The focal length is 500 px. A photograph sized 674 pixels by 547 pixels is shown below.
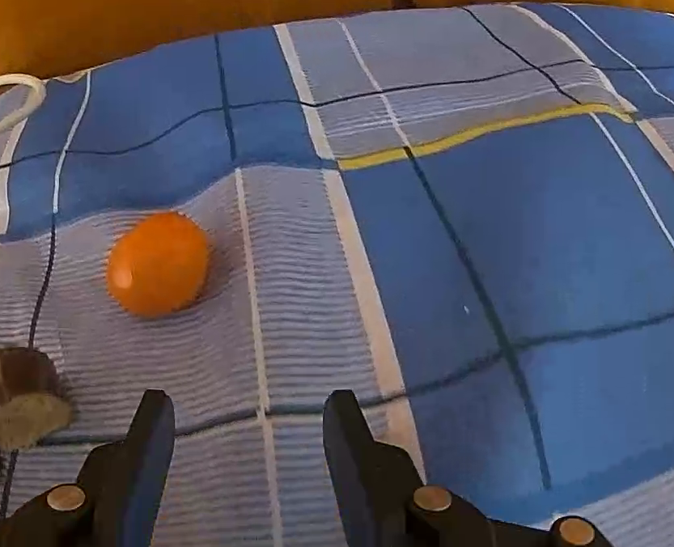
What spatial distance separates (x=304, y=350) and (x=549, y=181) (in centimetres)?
12.5

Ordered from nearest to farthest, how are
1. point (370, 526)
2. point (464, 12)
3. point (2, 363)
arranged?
point (370, 526) → point (2, 363) → point (464, 12)

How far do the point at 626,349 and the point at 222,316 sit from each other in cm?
14.0

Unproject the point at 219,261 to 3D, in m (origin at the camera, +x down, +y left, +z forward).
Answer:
(-0.004, 0.043, 0.178)

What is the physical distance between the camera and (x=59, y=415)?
142 millimetres

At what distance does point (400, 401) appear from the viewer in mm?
145

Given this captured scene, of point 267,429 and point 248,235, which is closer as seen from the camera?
point 267,429

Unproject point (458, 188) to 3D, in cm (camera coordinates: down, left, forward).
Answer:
(-3.4, -5.0, 19.8)

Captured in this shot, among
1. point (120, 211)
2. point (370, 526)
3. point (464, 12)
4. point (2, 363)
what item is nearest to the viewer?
point (370, 526)

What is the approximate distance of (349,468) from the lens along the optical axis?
96mm

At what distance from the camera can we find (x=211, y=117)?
22.9 centimetres

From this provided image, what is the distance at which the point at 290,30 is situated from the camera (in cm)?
28.1

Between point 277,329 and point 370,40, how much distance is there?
0.657 ft

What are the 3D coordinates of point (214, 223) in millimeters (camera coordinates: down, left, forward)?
(-19, 47, 189)

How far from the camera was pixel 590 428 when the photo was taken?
13.4cm

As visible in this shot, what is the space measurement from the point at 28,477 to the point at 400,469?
4.97 inches

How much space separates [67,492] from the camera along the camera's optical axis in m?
0.071

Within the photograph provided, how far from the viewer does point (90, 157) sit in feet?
0.741

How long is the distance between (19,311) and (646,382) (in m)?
0.240

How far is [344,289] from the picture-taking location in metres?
0.173

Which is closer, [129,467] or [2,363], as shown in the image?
[129,467]

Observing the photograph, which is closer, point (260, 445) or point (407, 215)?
point (260, 445)

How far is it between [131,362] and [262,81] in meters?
0.162
